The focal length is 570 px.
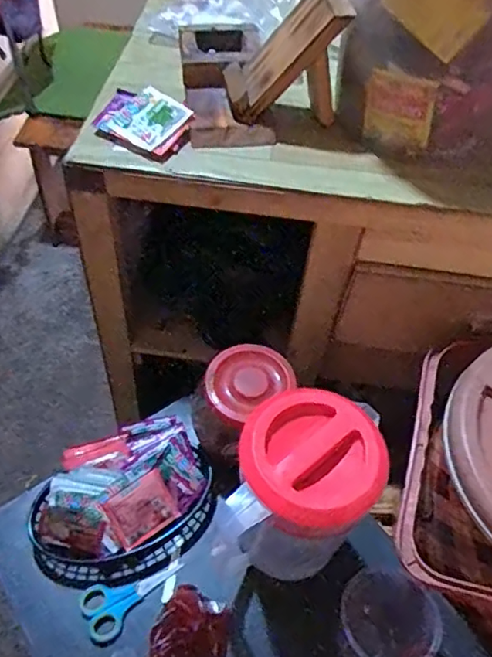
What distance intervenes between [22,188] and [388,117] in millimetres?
1540

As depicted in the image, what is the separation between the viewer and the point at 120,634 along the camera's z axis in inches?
23.50

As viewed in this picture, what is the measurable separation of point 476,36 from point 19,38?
1327 mm

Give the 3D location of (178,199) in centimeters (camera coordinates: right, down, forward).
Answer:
(-7.7, -14.5, 63.3)

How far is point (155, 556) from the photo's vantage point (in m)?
0.65

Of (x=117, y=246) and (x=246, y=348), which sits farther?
(x=117, y=246)

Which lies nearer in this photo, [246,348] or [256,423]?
[256,423]

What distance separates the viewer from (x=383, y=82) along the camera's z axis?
0.60m

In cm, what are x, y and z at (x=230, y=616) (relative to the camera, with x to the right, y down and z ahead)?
(-1.7, 30.9, 60.6)

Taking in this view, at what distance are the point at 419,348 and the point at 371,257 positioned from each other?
5.62 inches

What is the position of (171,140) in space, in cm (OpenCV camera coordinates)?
(-8.4, -20.9, 62.9)

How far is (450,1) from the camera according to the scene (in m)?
0.51

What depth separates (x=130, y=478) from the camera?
63.9 centimetres

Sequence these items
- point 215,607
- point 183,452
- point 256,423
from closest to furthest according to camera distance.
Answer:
point 256,423 < point 215,607 < point 183,452

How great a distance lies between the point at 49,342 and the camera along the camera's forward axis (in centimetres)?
161.2

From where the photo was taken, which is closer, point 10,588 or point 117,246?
point 10,588

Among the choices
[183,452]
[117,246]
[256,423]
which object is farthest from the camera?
[117,246]

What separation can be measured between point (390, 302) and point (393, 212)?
125 mm

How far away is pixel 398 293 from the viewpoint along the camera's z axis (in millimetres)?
692

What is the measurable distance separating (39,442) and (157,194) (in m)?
1.05

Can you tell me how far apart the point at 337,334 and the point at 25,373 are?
108.2cm

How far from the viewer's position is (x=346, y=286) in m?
0.70

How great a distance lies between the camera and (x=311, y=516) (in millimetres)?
477
